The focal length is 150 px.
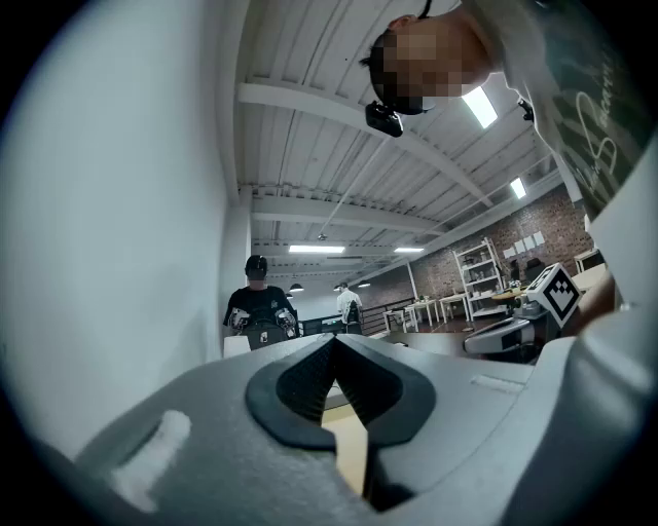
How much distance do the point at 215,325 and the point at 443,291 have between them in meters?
5.599

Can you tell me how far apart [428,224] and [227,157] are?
14.007 feet

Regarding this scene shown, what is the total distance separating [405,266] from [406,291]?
843 mm

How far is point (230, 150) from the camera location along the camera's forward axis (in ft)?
3.435

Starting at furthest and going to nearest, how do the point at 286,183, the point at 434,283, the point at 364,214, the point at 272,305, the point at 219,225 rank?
1. the point at 434,283
2. the point at 364,214
3. the point at 286,183
4. the point at 219,225
5. the point at 272,305

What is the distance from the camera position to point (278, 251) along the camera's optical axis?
12.892 ft

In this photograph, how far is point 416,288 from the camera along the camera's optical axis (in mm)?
5098

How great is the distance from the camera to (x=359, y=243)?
4579 millimetres

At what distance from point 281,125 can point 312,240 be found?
284.0 cm

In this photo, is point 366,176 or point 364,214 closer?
point 366,176

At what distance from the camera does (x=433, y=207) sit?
3.117m

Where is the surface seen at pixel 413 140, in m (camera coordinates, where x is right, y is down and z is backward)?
(0.884, -1.277, -1.281)

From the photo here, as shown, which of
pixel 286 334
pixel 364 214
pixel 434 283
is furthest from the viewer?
pixel 434 283

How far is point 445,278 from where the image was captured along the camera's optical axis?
4.217m

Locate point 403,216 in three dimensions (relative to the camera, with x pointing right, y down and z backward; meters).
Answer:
(1.655, -1.005, -3.248)

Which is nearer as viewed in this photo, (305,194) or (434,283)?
(305,194)

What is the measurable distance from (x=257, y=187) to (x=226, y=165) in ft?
2.709

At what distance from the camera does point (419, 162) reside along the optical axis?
1.910 m

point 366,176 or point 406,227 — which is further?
point 406,227

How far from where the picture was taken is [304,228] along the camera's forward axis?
3.353 meters

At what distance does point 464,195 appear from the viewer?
2.705 metres

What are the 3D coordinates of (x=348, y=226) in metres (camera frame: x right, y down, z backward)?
(0.412, -0.790, -3.522)

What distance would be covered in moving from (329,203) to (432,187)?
1.993 m
